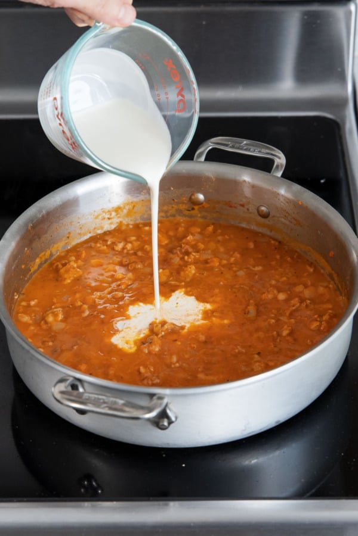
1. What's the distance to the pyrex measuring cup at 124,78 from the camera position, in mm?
Roughly 977 millimeters.
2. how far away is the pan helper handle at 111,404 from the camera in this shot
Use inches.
Roughly 32.2 inches.
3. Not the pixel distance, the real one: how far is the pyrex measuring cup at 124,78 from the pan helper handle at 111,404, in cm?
Roughly 29.9 centimeters.
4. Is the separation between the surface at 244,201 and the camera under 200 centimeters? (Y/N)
Y.
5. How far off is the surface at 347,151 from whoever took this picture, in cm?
Roughly 121.6 centimeters.
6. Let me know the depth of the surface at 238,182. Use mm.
Roughly 1109 millimeters.
